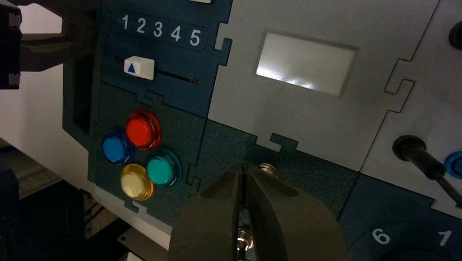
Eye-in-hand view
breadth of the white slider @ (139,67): 2.0 centimeters
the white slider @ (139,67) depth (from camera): 15.6 centimeters
